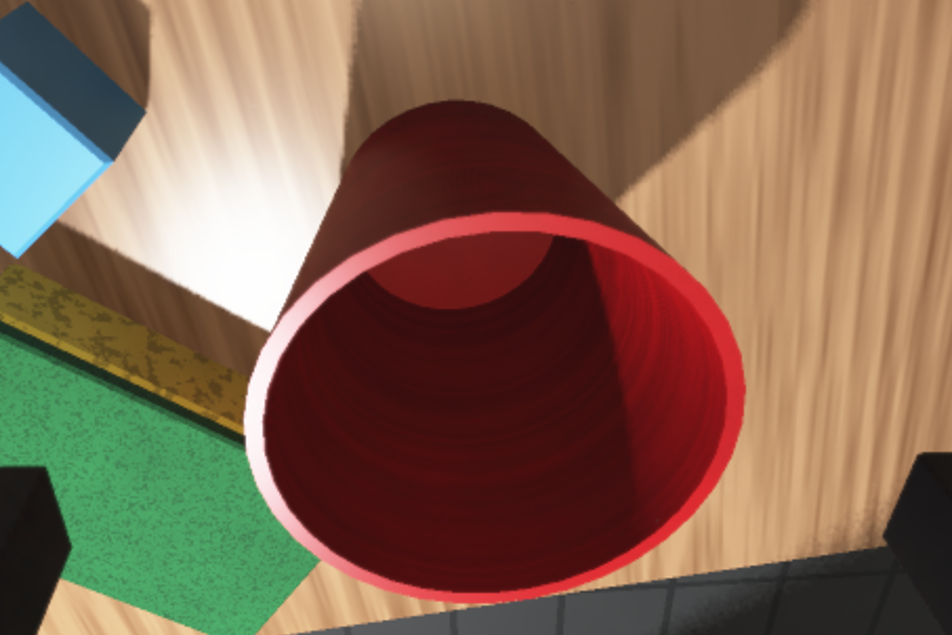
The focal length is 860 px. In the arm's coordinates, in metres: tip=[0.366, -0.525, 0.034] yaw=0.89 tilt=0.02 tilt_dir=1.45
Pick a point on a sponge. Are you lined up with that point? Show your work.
Sponge: pixel (108, 455)
Where the gripper would land: (427, 157)
Offset right in the picture ≈ -0.085 m
Offset up in the picture ≈ -0.069 m
Picture right, in the arm's axes = (cos(yaw), sin(yaw)) = (cos(0.89), sin(0.89)) = (0.629, 0.777)
Picture up, in the arm's axes = (-sin(yaw), cos(yaw)) = (-0.777, 0.629)
Move = offset right × picture right + offset up × picture up = -0.085 × (0.629, 0.777) + (-0.069) × (-0.777, 0.629) = (0.000, -0.109) m
New position = tip + move = (0.366, -0.525) + (0.000, -0.109) = (0.366, -0.634) m
Length of the move = √(0.000² + (-0.109)²) = 0.109 m
Lined up (within 0.02 m)? 0.109 ≥ 0.02, so no
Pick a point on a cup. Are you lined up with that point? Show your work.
Cup: pixel (488, 373)
Where the gripper would land: (427, 157)
Offset right in the picture ≈ 0.014 m
Offset up in the picture ≈ -0.047 m
Picture right, in the arm's axes = (cos(yaw), sin(yaw)) = (cos(0.89), sin(0.89)) = (0.629, 0.777)
Picture up, in the arm's axes = (-sin(yaw), cos(yaw)) = (-0.777, 0.629)
Move = offset right × picture right + offset up × picture up = 0.014 × (0.629, 0.777) + (-0.047) × (-0.777, 0.629) = (0.045, -0.019) m
New position = tip + move = (0.366, -0.525) + (0.045, -0.019) = (0.411, -0.544) m
Length of the move = √(0.045² + (-0.019)²) = 0.049 m
Lined up (within 0.02 m)? 0.049 ≥ 0.02, so no
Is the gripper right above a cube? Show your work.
Cube: pixel (15, 129)
Where the gripper would land: (427, 157)
Offset right in the picture ≈ -0.085 m
Offset up in the picture ≈ 0.020 m
Picture right, in the arm's axes = (cos(yaw), sin(yaw)) = (cos(0.89), sin(0.89)) = (0.629, 0.777)
Picture up, in the arm's axes = (-sin(yaw), cos(yaw)) = (-0.777, 0.629)
Move = offset right × picture right + offset up × picture up = -0.085 × (0.629, 0.777) + 0.020 × (-0.777, 0.629) = (-0.069, -0.053) m
New position = tip + move = (0.366, -0.525) + (-0.069, -0.053) = (0.297, -0.578) m
Length of the move = √((-0.069)² + (-0.053)²) = 0.087 m
Lined up (within 0.02 m)? 0.087 ≥ 0.02, so no
